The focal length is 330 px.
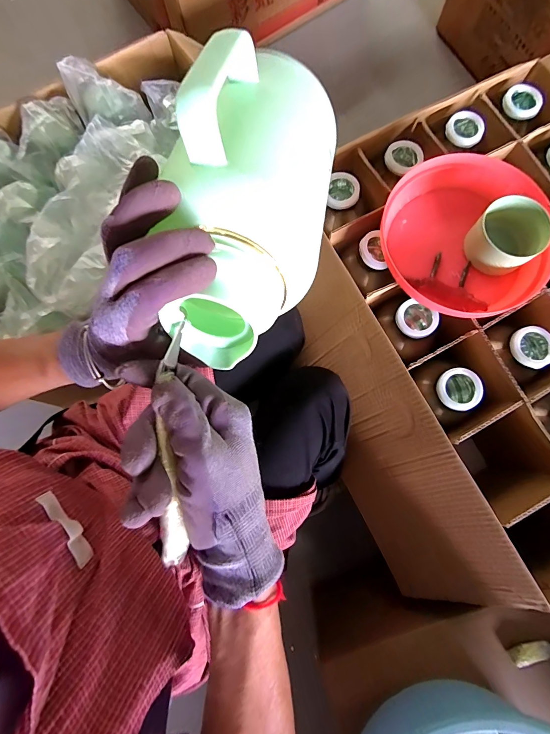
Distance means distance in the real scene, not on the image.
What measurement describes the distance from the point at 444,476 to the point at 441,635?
1.018ft

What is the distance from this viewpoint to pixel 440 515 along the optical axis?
1.553ft

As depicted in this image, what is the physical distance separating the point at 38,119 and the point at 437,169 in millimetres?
769

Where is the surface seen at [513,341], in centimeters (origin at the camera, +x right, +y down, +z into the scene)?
(35.1, -3.7, 46.6)

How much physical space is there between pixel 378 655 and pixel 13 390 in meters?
0.662

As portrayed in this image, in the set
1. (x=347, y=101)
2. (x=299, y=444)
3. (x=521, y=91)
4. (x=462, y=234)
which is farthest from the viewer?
(x=347, y=101)

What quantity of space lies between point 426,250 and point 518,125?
300mm

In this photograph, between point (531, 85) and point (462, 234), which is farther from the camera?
point (531, 85)

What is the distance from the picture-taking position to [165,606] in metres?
0.277

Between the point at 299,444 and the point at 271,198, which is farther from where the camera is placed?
the point at 299,444

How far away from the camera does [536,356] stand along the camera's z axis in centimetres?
45.0

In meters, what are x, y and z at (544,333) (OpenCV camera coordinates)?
(0.382, -0.047, 0.447)

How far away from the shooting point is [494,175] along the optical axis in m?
0.460

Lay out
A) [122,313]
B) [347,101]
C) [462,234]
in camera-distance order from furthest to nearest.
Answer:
[347,101] > [462,234] > [122,313]

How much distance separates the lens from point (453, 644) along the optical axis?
520 mm

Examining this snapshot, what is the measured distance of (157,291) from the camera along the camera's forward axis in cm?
18.7

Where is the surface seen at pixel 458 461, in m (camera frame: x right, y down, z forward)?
(0.244, 0.125, 0.422)

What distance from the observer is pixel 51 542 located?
238mm

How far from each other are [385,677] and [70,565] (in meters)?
0.568

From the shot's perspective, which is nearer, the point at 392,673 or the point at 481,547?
the point at 481,547

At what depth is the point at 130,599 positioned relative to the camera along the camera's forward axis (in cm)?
26.2

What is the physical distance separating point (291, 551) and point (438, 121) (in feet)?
2.930

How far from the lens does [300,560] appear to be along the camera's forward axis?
73.4 cm
